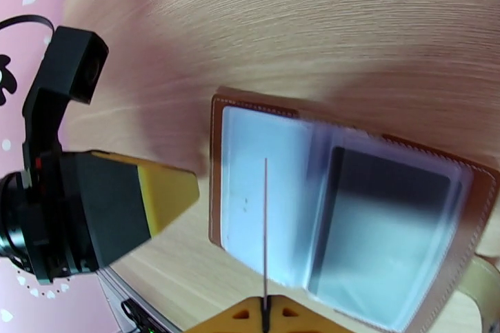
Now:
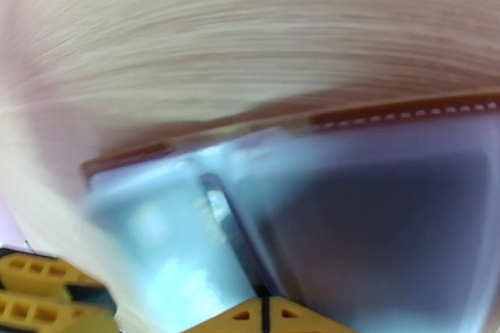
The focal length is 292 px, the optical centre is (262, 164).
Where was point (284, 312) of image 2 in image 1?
on the gripper
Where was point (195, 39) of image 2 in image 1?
[314, 65]
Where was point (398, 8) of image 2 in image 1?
[408, 49]
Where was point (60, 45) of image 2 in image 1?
[210, 60]
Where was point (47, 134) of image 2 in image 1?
[176, 126]
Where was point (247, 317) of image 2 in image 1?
on the gripper
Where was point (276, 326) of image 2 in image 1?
on the gripper
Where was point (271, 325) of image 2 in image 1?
on the gripper
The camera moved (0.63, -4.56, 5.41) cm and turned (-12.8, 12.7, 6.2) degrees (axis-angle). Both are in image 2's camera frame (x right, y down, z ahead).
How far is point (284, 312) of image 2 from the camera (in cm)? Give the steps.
Match in image 1: it moves with the camera, so can't triangulate
Depth by eye ~ 7.8 cm
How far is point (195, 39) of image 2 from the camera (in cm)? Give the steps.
Match in image 1: (314, 65)
Lens distortion: too large to triangulate
Depth by eye ~ 6.4 cm
